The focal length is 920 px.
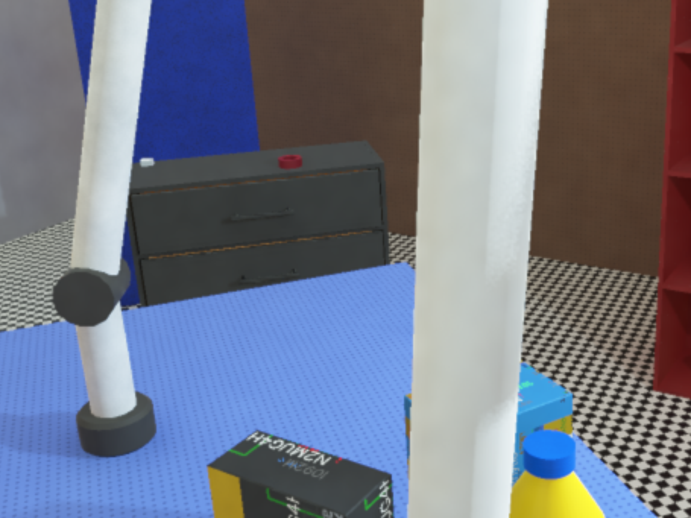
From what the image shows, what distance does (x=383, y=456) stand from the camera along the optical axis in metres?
0.83

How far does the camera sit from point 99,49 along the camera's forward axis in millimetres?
747

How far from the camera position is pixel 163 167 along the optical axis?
85.27 inches

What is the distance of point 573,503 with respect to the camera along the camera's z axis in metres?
0.51

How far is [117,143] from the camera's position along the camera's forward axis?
77.4 centimetres

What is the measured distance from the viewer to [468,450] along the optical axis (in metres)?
0.37

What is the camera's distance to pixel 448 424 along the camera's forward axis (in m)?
0.36
